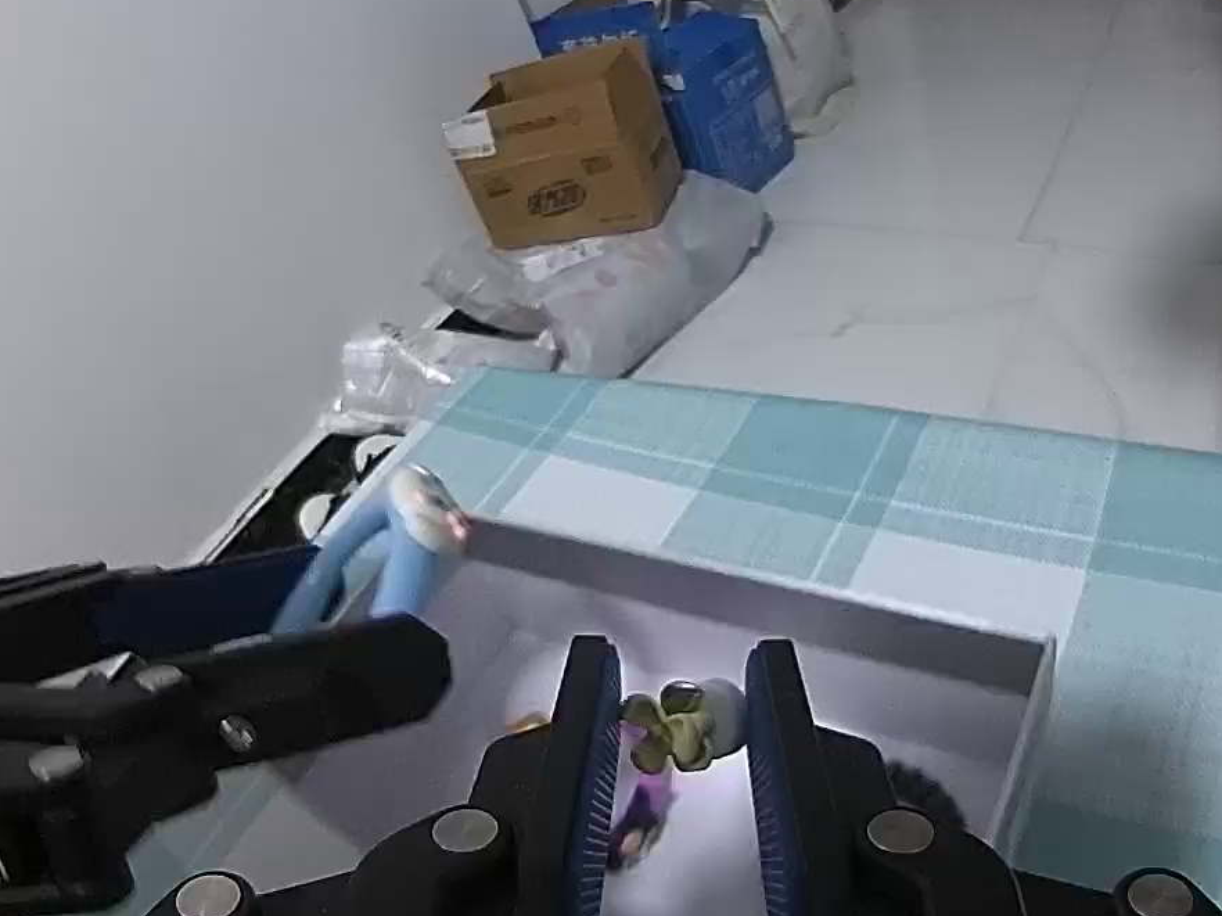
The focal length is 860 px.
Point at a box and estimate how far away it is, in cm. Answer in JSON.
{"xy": [564, 153], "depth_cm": 107.5}
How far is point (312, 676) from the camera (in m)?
0.116
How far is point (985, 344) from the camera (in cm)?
96.5
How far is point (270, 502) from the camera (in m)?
1.029
